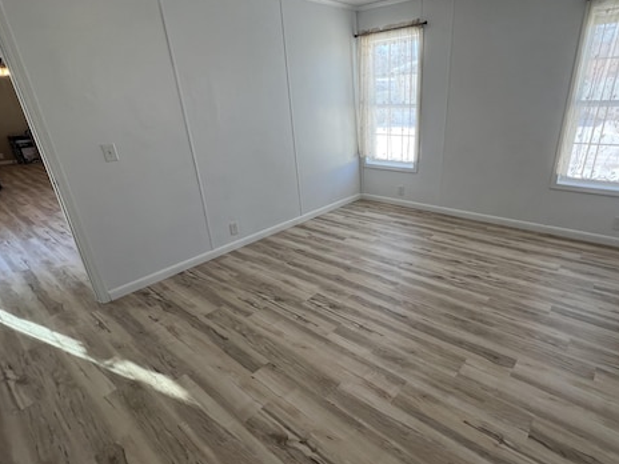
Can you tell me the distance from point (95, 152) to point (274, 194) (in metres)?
1.74

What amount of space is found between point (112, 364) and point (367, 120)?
3.94 meters

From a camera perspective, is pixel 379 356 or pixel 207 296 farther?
pixel 207 296

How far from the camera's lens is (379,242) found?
3530 millimetres

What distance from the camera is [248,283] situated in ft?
9.77

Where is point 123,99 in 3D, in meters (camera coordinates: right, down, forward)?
(-1.41, -1.03, 2.75)

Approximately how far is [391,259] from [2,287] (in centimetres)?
362

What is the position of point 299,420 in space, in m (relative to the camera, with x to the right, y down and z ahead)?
(-0.04, 0.95, 1.64)

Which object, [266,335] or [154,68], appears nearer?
[266,335]

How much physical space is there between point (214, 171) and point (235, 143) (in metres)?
0.37

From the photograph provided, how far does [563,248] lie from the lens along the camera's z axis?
2.95 m

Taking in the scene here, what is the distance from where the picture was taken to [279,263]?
3.29 m

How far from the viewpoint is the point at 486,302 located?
7.64 feet

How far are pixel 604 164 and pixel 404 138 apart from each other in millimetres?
2196

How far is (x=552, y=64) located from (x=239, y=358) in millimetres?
3736

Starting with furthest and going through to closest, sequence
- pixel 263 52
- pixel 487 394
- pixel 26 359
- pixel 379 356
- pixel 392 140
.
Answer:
pixel 392 140, pixel 263 52, pixel 26 359, pixel 379 356, pixel 487 394

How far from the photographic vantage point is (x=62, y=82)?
2.47 meters

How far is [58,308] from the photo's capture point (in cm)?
288

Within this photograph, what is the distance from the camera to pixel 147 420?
1769 mm

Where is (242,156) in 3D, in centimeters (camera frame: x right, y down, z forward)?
(-67, -79, 356)

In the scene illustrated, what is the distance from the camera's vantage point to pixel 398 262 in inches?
121

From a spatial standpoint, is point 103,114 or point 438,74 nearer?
point 103,114

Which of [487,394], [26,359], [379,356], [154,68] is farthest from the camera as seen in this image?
[154,68]
